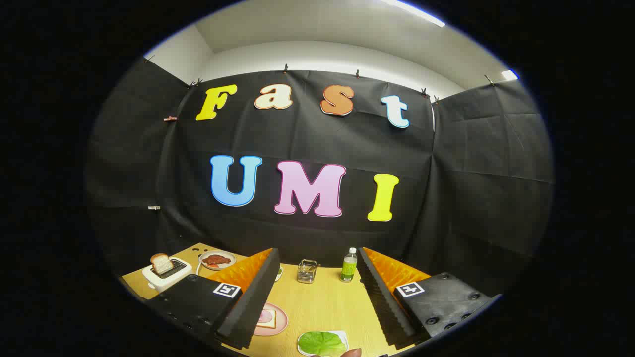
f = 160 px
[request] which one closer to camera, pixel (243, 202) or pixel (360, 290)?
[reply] pixel (360, 290)
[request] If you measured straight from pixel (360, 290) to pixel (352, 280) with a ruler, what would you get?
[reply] 9.0 centimetres
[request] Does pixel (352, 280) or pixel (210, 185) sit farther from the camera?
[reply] pixel (210, 185)
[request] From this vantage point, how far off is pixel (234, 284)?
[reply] 7.4 centimetres
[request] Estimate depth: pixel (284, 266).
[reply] 74.4 centimetres
